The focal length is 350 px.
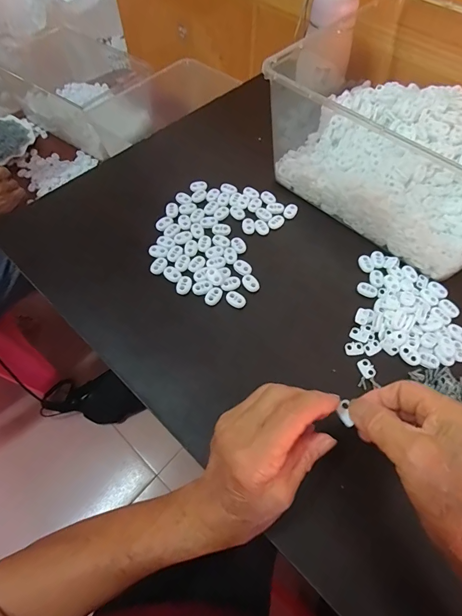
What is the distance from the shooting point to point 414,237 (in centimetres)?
38.0

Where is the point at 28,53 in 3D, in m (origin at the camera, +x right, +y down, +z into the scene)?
(-0.569, -0.716, 0.969)

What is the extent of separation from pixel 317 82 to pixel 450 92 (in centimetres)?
19.0

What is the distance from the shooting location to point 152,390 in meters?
0.333

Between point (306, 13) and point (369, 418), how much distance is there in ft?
1.826

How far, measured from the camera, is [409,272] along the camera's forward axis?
398 mm

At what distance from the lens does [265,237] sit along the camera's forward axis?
42.6cm

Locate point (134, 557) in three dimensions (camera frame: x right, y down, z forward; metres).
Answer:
(-0.069, 0.177, 0.254)

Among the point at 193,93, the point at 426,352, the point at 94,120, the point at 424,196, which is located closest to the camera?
the point at 426,352

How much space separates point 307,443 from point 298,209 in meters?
0.299

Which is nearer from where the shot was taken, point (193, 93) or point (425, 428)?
point (425, 428)

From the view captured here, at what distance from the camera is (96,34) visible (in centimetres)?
111.7

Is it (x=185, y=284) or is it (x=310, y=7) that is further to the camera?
(x=310, y=7)

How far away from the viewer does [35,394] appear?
1.055 meters

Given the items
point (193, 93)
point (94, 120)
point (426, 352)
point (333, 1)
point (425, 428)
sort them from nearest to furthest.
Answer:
point (425, 428) → point (426, 352) → point (333, 1) → point (94, 120) → point (193, 93)

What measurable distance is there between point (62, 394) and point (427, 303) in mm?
1027

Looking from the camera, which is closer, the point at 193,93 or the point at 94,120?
the point at 94,120

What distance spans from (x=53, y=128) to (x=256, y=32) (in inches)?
21.69

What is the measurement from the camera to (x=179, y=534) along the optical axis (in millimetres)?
247

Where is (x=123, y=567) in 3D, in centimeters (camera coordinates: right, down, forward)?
(-7.7, 18.7, 25.7)

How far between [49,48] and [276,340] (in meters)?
1.175

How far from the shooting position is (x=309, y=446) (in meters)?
0.253

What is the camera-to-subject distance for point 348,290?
1.275 ft
